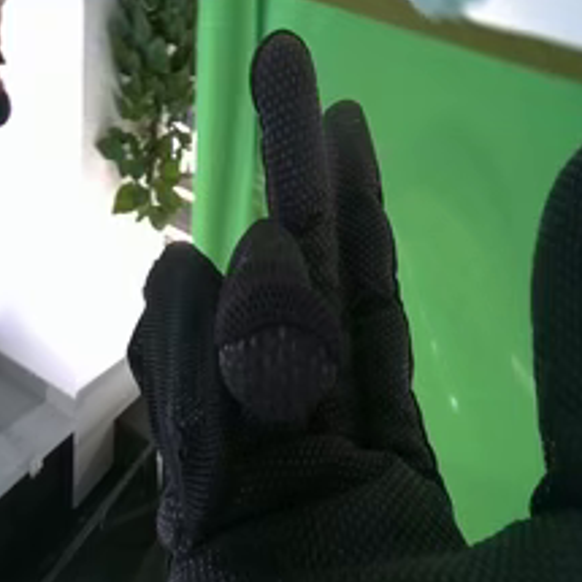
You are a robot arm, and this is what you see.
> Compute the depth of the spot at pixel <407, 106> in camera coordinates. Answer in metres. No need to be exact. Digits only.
1.0
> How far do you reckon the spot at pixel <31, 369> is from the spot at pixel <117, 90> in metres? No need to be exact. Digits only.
1.6
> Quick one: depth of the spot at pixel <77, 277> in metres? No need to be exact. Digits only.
2.7
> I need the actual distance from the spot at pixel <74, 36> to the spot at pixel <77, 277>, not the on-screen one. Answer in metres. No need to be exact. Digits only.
1.1
